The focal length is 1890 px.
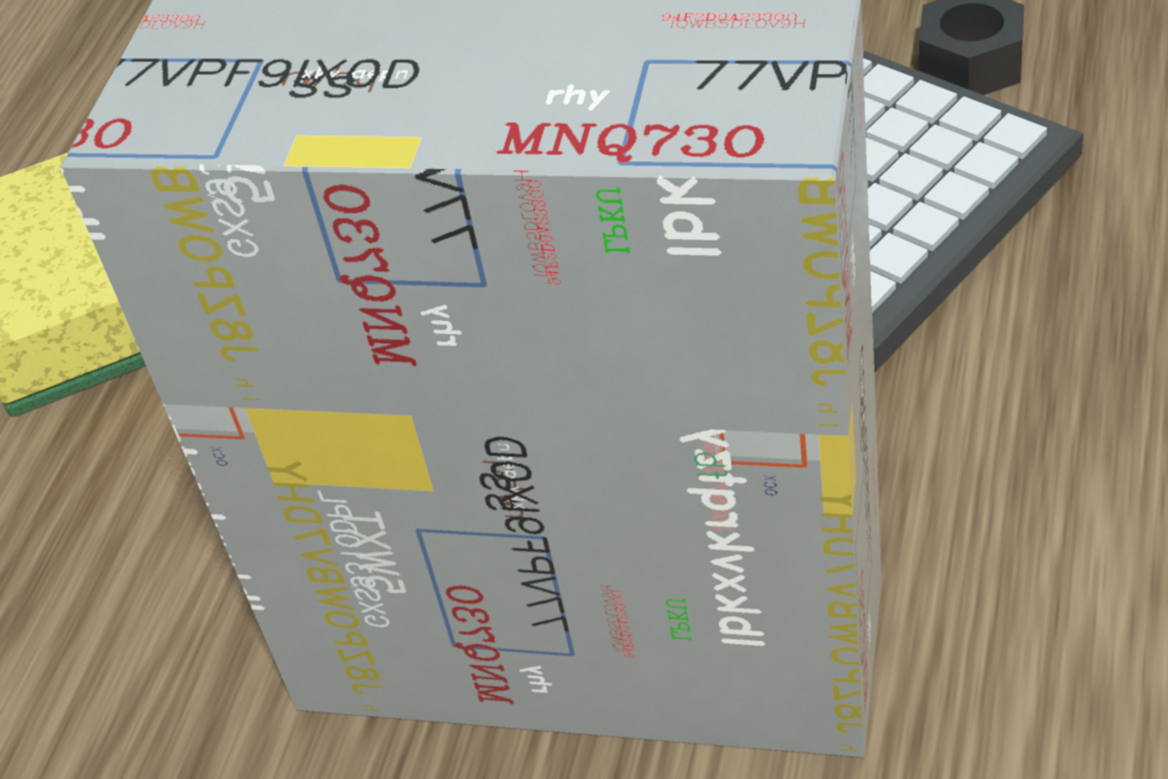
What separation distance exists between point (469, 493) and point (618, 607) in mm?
55

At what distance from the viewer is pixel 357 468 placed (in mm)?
477

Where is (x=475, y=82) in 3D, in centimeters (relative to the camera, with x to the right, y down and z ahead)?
(-2.4, -6.7, 41.6)

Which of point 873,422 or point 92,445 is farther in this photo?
point 92,445

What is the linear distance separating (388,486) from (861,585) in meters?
0.126

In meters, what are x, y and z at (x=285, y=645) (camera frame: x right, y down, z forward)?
(-0.086, 0.074, 0.545)

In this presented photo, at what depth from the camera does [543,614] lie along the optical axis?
0.510 meters

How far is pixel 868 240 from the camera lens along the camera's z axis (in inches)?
18.45

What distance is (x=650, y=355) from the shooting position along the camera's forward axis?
1.400ft

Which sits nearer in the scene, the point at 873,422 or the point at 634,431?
the point at 634,431

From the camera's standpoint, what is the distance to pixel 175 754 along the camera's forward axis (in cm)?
56.6

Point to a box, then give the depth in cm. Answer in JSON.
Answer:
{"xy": [517, 348], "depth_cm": 43.3}

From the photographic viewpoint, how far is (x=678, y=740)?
1.785 feet

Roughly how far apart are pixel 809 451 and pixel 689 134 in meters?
0.088

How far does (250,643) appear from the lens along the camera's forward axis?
0.591 meters

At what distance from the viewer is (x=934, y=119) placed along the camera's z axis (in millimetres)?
696

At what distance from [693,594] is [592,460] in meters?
0.055

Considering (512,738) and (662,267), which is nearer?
(662,267)
